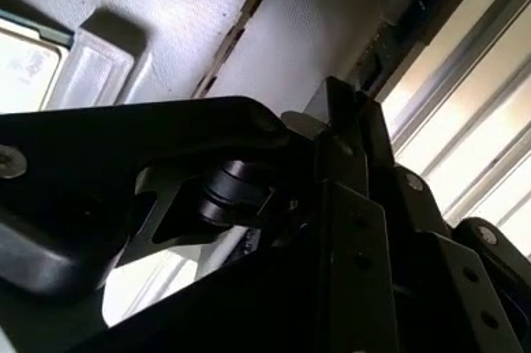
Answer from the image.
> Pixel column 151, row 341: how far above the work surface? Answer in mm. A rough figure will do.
Its height is 111 mm.
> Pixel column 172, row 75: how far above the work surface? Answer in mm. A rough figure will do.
It's 0 mm up.
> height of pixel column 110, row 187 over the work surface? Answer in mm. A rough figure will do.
It's 92 mm up.
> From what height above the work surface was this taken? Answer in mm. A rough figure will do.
It's 156 mm up.
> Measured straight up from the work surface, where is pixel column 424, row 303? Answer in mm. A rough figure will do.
Its height is 95 mm.
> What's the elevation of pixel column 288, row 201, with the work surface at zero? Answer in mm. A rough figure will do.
It's 69 mm up.
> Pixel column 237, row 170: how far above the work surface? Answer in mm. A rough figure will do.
Its height is 69 mm.
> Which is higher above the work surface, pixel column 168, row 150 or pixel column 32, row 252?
Pixel column 32, row 252 is higher.
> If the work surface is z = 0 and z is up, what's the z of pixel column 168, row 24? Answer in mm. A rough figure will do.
It's 0 mm up.
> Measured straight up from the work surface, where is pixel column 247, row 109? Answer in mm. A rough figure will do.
It's 58 mm up.
